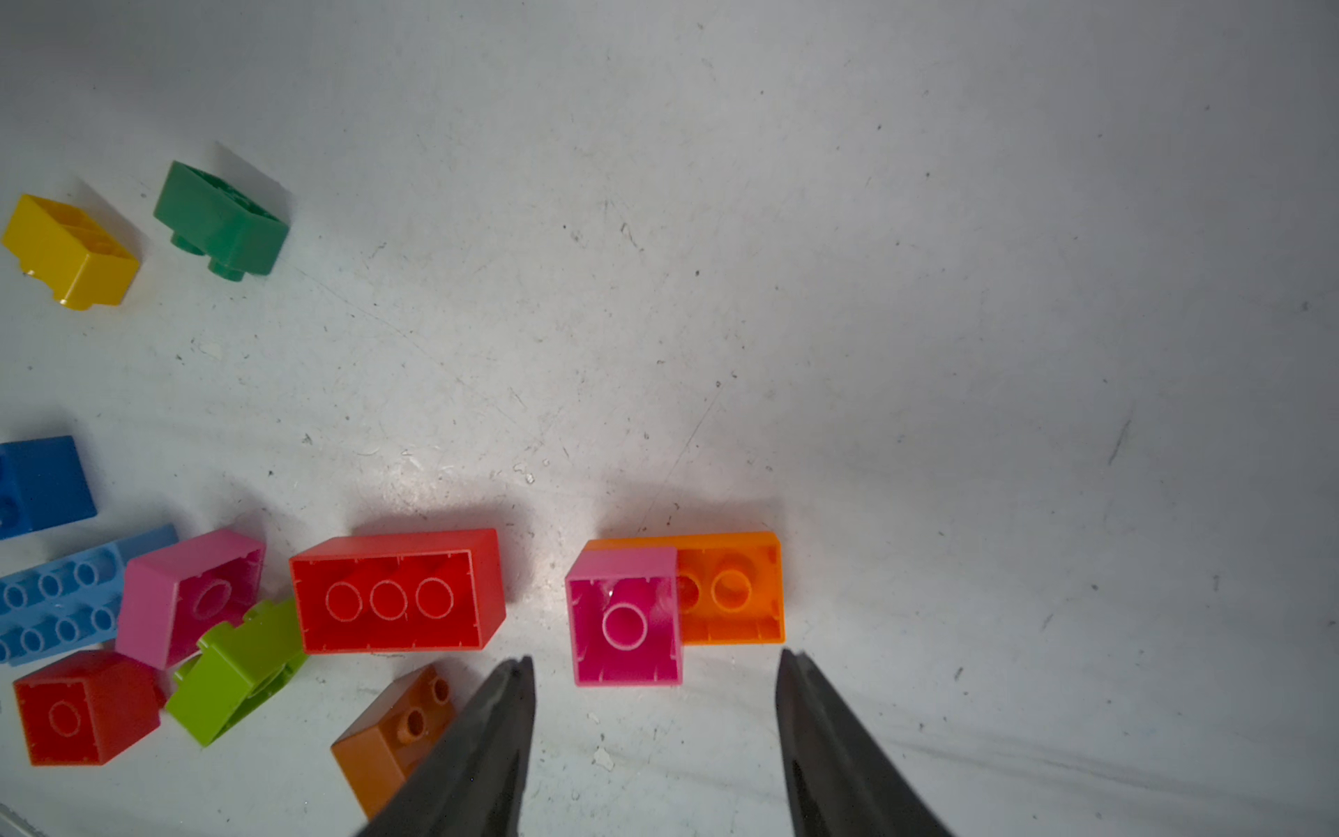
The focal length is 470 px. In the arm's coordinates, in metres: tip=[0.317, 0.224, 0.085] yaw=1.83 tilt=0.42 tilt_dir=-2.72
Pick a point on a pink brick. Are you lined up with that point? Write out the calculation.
Pink brick: at (621, 582)
Going straight down, the gripper lands at: (665, 602)
Error right in the image ~ -0.014 m
Error up in the image ~ 0.003 m
Image right, in the arm's axes = (cos(yaw), sin(yaw)) = (cos(1.83), sin(1.83)) = (-0.256, 0.967)
Image up, in the arm's axes = (-sin(yaw), cos(yaw)) = (-0.967, -0.256)
Move = error right * image right + error up * image up = -0.014 * (-0.256, 0.967) + 0.003 * (-0.967, -0.256) = (0.001, -0.014) m
Goal = tip + move = (0.317, 0.224) + (0.001, -0.014) = (0.318, 0.210) m
Distance to move = sqrt(0.001**2 + (-0.014)**2) = 0.014 m
Lined up (within 0.02 m)? 0.014 < 0.02, so yes
